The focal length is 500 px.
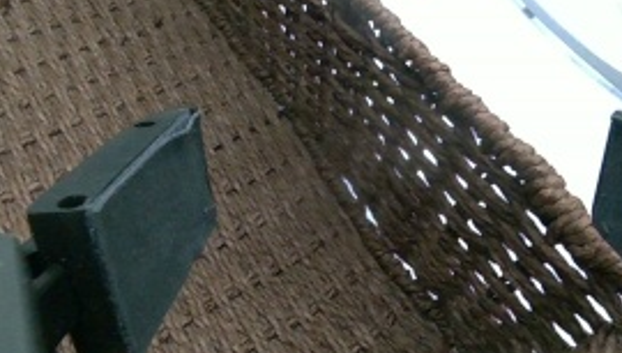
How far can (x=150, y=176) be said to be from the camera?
8.4cm

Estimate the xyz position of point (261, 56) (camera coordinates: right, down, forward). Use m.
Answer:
(-0.027, -0.068, 0.291)

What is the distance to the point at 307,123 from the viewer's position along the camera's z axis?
0.884ft

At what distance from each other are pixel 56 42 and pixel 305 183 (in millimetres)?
170

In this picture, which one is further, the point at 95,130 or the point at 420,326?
the point at 95,130

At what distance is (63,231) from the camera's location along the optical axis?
71 mm

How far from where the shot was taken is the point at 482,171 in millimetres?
157

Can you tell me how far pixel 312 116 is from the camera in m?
0.262

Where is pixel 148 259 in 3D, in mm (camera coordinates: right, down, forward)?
(-25, 13, 83)

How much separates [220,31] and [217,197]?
12.1cm

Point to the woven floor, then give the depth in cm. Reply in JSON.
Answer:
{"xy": [236, 289], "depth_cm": 23.3}

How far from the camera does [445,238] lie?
19.3 centimetres

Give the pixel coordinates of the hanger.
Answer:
(588, 51)

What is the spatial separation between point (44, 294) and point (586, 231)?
125 mm

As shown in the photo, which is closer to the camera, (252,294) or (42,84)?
(252,294)

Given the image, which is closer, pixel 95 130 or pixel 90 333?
pixel 90 333

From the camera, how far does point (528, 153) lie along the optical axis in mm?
138

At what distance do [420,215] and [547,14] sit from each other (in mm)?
250

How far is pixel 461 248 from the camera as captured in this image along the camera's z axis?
18.5cm
